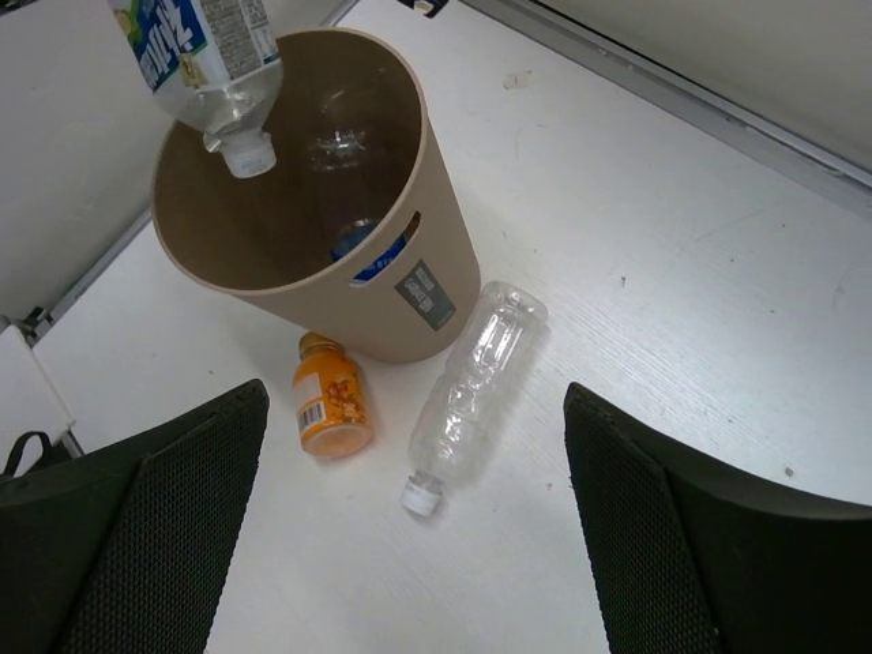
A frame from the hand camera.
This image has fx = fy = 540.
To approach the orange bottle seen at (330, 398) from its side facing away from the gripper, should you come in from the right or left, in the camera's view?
Left.

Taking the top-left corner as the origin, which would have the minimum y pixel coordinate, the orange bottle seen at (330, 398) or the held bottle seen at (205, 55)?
The held bottle.

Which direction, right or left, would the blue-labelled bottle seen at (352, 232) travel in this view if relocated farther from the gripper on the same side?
Left.

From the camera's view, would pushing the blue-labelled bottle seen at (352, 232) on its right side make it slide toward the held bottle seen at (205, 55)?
Yes.

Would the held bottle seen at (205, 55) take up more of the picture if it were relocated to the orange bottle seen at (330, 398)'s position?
No.

